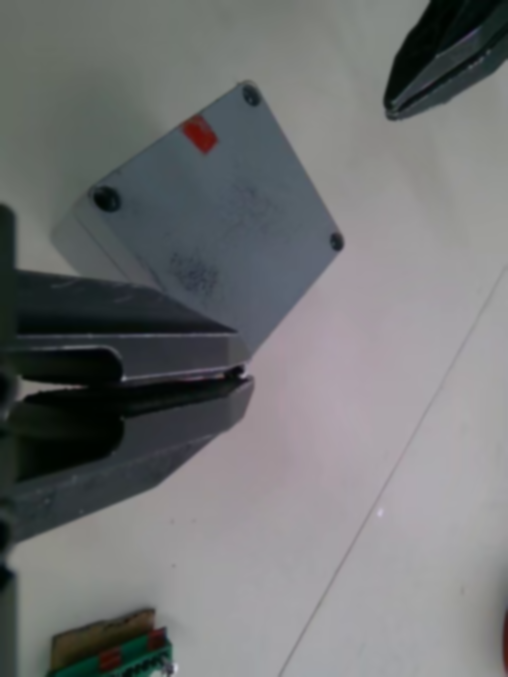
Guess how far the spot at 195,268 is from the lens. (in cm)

12.6cm.

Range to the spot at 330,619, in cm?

23.8cm.

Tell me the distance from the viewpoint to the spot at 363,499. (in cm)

25.9cm.

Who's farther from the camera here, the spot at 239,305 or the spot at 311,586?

The spot at 311,586.

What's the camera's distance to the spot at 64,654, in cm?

15.4cm.

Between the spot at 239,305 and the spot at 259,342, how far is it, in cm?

1.4cm.

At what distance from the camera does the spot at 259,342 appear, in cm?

13.9cm.

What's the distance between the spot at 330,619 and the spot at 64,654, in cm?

14.9cm.

